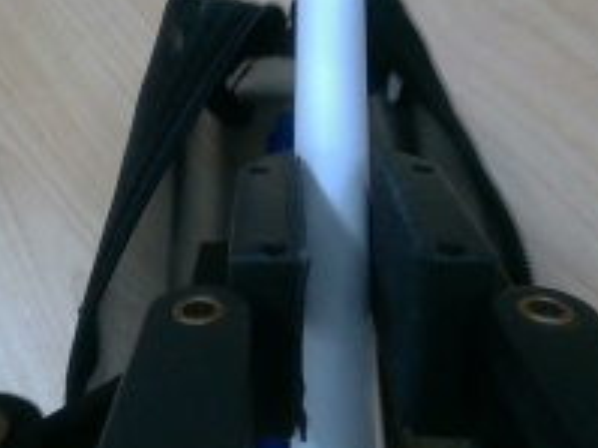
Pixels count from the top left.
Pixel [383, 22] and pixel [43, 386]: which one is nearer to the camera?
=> pixel [383, 22]
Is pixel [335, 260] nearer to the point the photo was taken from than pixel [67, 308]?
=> yes
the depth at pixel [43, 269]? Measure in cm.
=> 21.1 cm
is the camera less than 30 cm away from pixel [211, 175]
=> yes
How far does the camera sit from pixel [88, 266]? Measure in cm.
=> 21.2 cm
